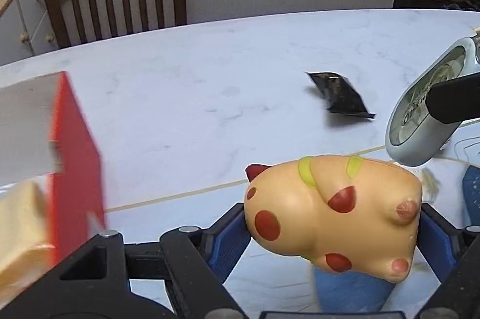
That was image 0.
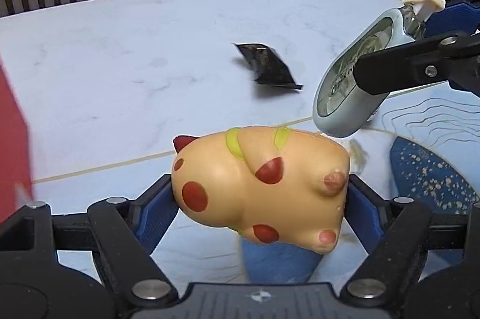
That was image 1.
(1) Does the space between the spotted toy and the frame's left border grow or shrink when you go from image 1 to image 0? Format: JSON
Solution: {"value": "grow"}
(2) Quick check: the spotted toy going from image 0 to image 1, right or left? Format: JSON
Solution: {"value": "left"}
